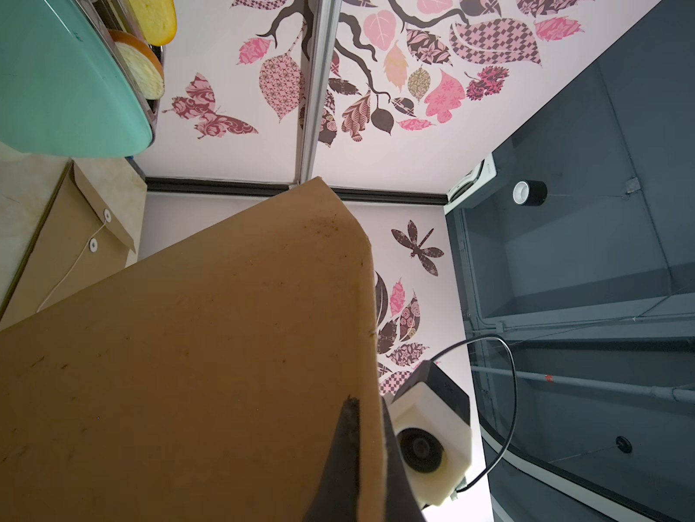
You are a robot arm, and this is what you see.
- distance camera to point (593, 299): 2.36m
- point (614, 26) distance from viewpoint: 0.47m
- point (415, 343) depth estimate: 0.90m
